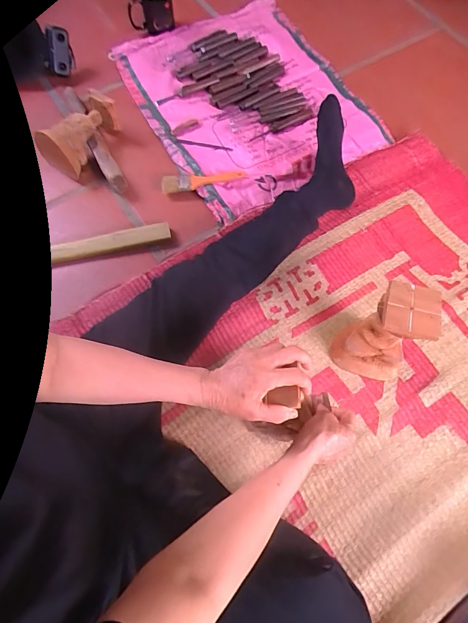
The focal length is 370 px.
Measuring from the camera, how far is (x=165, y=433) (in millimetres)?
614

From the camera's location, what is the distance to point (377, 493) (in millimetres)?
592

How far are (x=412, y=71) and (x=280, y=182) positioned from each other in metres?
0.465

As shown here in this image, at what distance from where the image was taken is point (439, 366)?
2.174ft

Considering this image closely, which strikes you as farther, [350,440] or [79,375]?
[350,440]

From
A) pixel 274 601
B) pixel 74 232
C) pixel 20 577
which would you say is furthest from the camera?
pixel 74 232

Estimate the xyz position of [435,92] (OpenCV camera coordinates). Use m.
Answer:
(0.500, -0.541, 0.907)

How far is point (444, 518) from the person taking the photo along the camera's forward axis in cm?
57.5

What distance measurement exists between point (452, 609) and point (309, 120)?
922 millimetres

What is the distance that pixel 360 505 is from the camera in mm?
585

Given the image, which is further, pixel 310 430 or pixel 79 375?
pixel 310 430

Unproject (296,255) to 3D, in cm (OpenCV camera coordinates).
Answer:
(12.5, -11.1, 73.1)

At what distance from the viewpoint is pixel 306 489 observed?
23.29 inches

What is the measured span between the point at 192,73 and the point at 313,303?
60.1 centimetres

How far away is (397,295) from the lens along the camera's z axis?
0.527m

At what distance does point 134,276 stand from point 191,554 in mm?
483

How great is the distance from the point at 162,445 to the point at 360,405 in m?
0.344

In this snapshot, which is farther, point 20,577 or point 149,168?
point 149,168

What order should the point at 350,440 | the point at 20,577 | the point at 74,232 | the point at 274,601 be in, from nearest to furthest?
the point at 20,577 → the point at 274,601 → the point at 350,440 → the point at 74,232

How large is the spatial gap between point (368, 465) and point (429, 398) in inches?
6.44

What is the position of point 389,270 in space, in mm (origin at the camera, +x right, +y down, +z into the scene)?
(310, -81, 728)

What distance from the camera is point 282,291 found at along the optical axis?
700mm

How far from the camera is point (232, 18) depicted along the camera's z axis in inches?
34.84
